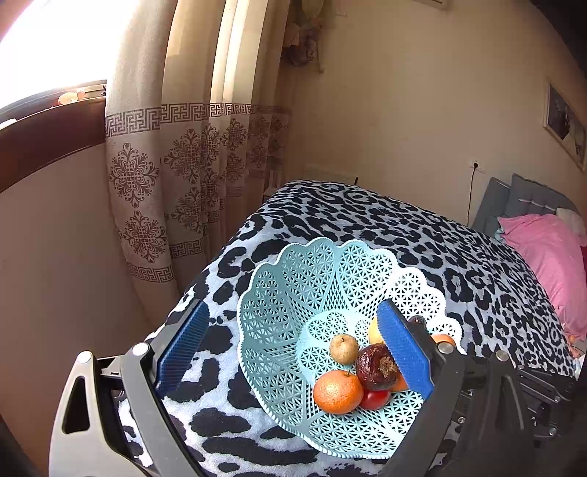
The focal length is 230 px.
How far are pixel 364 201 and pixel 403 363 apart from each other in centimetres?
45.3

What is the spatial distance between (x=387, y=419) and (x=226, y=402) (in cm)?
13.1

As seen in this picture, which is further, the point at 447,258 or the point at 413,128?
the point at 413,128

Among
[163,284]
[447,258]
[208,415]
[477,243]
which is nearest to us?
[208,415]

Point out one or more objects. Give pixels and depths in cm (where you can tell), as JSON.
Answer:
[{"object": "red tomato", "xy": [374, 399], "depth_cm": 14.1}, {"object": "teal lattice basket", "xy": [294, 290], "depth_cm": 22.5}, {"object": "dark wooden window sill", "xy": [48, 136]}, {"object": "small tan fruit", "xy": [344, 349], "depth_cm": 17.5}, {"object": "pink pillow", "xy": [547, 257]}]

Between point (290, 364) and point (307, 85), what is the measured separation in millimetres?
1704

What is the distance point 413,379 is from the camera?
0.220ft

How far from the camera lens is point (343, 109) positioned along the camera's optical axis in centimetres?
139.5

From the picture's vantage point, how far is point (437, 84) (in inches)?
43.14

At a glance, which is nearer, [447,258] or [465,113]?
[447,258]

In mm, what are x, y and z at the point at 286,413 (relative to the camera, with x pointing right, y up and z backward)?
(-3, -114, -117)

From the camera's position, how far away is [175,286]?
0.596m

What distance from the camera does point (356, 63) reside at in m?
1.188

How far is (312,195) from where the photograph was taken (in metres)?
0.455

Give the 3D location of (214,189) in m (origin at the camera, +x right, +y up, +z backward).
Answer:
(-0.281, 0.188, -0.780)

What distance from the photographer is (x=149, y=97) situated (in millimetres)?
320

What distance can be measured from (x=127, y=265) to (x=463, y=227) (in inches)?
37.61

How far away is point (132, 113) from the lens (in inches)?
12.67
